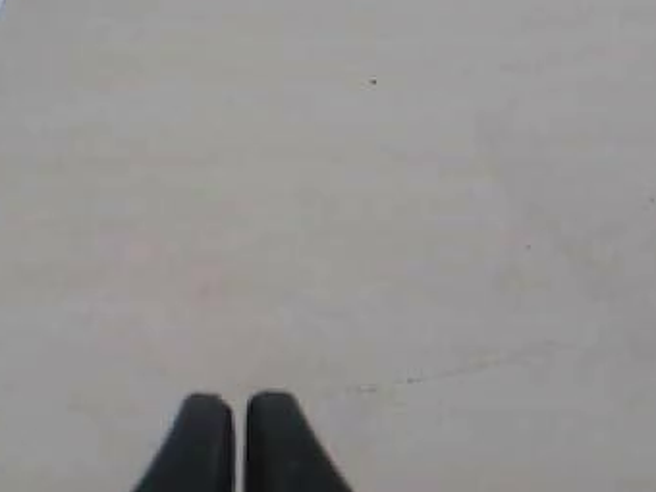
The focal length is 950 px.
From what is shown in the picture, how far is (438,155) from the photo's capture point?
470mm

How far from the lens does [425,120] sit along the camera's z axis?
19.39 inches

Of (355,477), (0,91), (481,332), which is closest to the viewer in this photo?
(355,477)

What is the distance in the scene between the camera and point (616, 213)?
435 mm

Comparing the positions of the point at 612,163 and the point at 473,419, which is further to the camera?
the point at 612,163

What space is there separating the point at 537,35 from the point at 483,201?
0.562 ft

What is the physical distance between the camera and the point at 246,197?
0.440 meters

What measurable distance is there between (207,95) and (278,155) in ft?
0.230

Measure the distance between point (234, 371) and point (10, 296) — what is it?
10.3cm

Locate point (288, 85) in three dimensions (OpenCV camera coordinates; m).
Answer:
(-0.022, -0.088, 0.519)

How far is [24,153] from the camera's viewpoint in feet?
1.525

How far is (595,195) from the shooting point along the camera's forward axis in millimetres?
445

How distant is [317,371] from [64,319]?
0.105 meters

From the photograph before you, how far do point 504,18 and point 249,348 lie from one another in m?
0.313

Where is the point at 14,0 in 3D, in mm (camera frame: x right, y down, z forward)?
(-204, -160, 602)

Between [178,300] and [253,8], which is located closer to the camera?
[178,300]

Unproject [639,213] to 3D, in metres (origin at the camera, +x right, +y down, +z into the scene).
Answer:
(0.137, -0.015, 0.435)

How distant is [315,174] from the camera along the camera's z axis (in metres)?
0.455

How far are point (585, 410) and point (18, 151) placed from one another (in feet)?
0.958

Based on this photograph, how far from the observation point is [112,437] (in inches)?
13.08

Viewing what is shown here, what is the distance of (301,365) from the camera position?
1.180 ft

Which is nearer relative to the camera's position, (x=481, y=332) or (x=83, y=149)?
(x=481, y=332)

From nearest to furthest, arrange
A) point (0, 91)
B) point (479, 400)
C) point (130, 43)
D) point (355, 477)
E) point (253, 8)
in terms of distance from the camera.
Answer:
1. point (355, 477)
2. point (479, 400)
3. point (0, 91)
4. point (130, 43)
5. point (253, 8)
